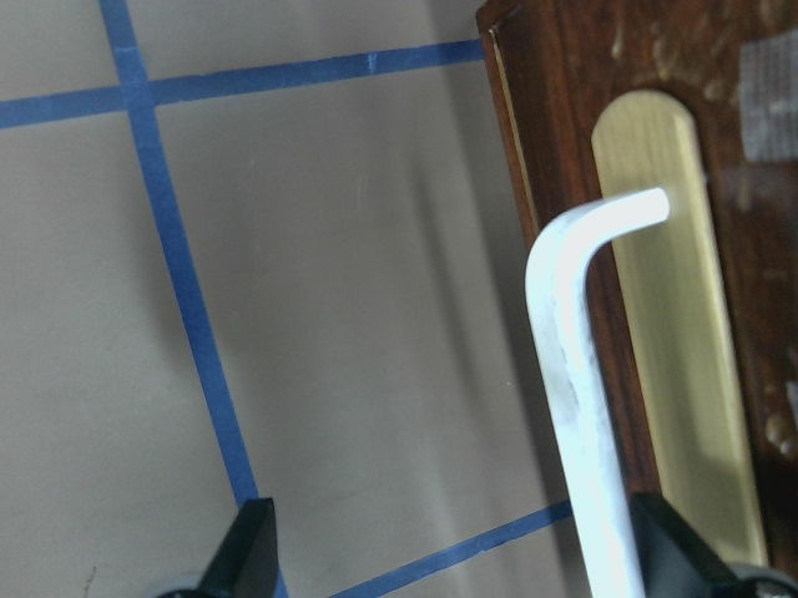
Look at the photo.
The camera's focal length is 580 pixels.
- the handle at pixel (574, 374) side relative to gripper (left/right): Right.
